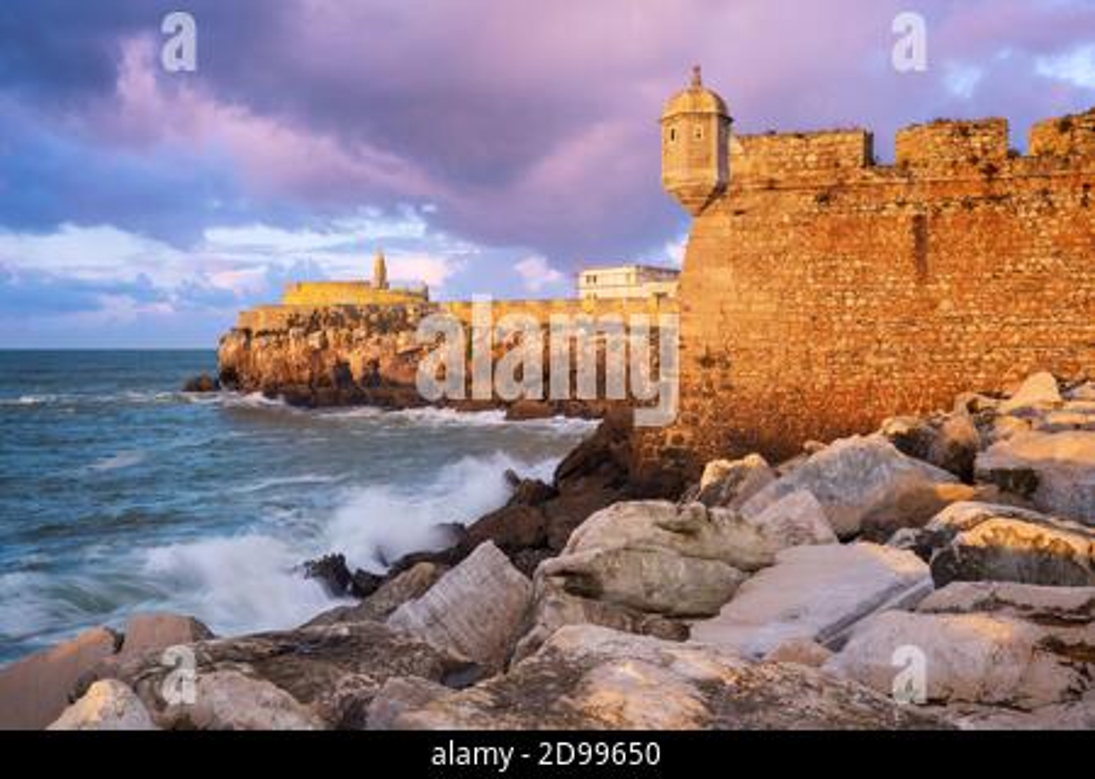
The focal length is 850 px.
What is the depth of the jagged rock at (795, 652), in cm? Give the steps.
Opposite edges: (773, 649), (830, 656)
Physical size ≈ 27.5 cm
Apparent size = √((830 - 773)² + (656 - 649)²) = 57 px
Distance = focal length × physical size / apparent size = 850 × 27.5 / 57 = 410.1 cm
